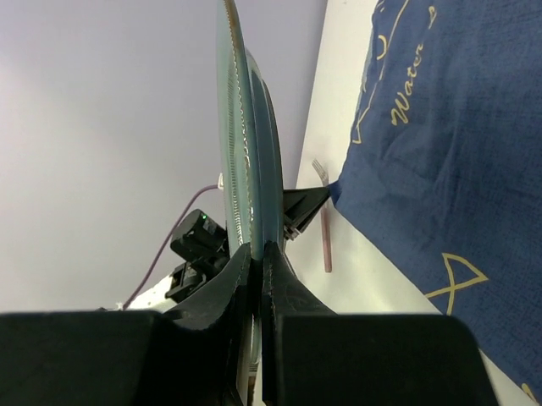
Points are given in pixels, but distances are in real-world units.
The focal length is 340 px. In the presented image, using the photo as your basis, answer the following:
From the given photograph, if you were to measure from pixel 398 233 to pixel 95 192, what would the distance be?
2.408 feet

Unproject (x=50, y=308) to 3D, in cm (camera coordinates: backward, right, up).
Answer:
(-89.4, -60.0, -27.8)

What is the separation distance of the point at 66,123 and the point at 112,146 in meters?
0.108

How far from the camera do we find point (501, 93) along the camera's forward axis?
237 millimetres

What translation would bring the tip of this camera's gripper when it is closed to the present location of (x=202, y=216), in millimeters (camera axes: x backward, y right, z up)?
(-351, -99, 3)

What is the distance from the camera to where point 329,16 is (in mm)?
712

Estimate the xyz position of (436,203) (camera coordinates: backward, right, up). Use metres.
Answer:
(-0.296, 0.146, 0.002)

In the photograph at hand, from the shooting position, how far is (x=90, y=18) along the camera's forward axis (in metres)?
0.703

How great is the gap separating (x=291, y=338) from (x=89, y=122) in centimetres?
87.0

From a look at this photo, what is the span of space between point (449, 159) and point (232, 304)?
0.874 ft

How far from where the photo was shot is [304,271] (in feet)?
2.251

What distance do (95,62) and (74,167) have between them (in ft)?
0.806

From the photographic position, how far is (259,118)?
0.467 ft

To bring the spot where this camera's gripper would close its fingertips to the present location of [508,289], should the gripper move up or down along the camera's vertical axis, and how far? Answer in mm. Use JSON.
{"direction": "down", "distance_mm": 36}

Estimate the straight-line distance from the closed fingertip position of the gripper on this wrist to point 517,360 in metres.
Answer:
0.185

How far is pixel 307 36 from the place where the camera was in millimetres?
775

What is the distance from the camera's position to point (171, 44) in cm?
73.9

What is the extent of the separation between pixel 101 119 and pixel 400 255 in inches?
28.32

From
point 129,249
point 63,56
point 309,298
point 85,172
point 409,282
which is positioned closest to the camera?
point 309,298

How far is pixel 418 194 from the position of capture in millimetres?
322

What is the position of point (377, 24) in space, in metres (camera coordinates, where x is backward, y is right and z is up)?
(-0.452, 0.143, 0.248)

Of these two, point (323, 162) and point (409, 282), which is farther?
point (323, 162)

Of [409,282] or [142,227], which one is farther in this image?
[142,227]

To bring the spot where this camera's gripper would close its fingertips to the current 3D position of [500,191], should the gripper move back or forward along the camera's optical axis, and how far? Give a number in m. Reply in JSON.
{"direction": "forward", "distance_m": 0.082}

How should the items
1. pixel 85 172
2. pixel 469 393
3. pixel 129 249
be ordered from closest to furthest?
pixel 469 393 → pixel 85 172 → pixel 129 249

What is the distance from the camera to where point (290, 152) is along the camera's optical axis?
0.854m

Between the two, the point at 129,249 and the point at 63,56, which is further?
the point at 129,249
